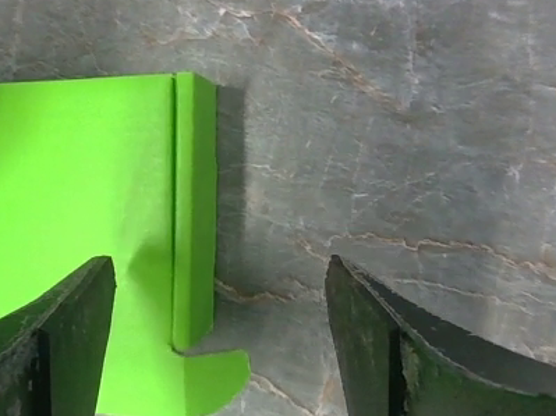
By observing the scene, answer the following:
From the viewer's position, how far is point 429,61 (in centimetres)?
16.2

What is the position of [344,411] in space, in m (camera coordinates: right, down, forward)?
(0.021, 0.064, 0.175)

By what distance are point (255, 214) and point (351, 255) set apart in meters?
0.033

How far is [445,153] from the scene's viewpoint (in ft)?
0.535

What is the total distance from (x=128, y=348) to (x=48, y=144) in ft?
0.220

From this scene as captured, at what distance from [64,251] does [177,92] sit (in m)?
0.060

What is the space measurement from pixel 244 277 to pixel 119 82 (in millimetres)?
73

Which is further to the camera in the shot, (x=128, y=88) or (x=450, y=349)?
(x=128, y=88)

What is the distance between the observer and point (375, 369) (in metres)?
0.108

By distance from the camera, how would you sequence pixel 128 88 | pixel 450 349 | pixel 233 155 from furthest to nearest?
pixel 233 155 → pixel 128 88 → pixel 450 349

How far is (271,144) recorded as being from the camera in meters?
0.173

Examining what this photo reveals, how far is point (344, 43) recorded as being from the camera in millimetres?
166

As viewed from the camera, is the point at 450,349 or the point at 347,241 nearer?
the point at 450,349

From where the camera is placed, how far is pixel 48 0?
0.604 ft

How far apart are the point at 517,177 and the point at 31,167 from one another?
0.472 feet

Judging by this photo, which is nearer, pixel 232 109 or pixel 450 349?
pixel 450 349

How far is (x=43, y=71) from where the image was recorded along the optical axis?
18.6 centimetres

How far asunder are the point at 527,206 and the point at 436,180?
2.5 centimetres

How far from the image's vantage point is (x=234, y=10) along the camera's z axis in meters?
0.171

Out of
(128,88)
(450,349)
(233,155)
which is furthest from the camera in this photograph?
(233,155)

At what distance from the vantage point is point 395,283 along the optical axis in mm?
169

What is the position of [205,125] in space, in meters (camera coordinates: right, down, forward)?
(-0.022, -0.025, 0.164)

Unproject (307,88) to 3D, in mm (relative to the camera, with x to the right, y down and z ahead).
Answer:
(9, -37, 169)
